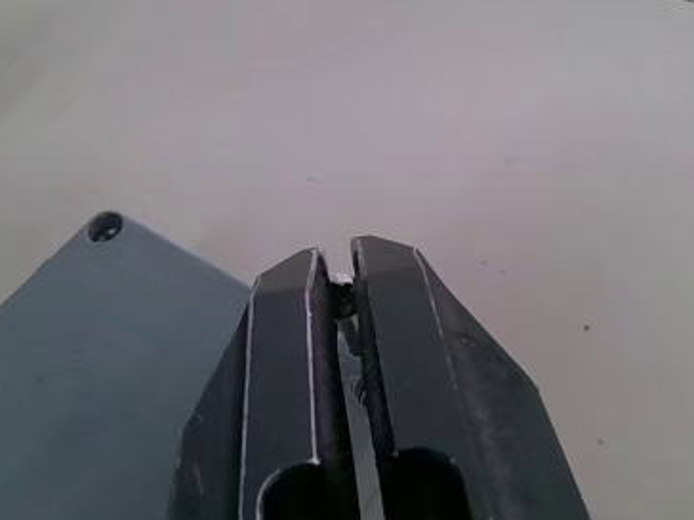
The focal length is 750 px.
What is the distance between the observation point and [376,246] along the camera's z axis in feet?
0.329

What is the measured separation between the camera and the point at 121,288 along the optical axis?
0.428 feet

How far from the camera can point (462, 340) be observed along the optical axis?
74mm

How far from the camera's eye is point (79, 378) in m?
0.120

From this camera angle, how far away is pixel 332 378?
0.073 m

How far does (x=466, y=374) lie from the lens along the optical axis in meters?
0.070

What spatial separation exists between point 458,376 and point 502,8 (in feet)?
0.714

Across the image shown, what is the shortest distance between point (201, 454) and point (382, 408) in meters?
0.018

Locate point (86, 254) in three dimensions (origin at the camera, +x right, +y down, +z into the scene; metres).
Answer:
(-0.049, -0.001, 0.136)

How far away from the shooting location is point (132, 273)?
5.21 inches

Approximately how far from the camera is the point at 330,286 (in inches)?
3.99

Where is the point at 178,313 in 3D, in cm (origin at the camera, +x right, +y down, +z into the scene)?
(-2.9, 0.9, 12.6)

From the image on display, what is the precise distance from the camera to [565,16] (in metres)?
0.253

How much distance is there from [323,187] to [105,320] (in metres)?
0.097

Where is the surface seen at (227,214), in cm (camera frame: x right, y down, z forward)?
(-3.4, -1.3, 20.7)
